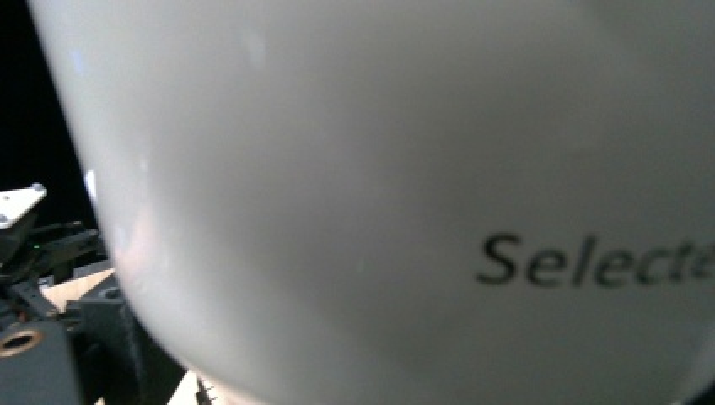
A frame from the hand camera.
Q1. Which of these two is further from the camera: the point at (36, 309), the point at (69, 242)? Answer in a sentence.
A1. The point at (69, 242) is deeper.

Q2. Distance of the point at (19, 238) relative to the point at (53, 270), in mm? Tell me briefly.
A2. Straight line: 43 millimetres.

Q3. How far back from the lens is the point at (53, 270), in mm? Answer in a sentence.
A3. The point at (53, 270) sits about 351 millimetres away.

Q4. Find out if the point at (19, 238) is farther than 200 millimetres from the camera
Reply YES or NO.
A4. YES

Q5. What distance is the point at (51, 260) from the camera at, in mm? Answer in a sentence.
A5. It's about 343 millimetres away.

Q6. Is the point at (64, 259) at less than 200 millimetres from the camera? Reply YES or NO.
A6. NO

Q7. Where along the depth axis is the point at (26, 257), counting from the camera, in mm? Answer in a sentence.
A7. That's 327 millimetres.

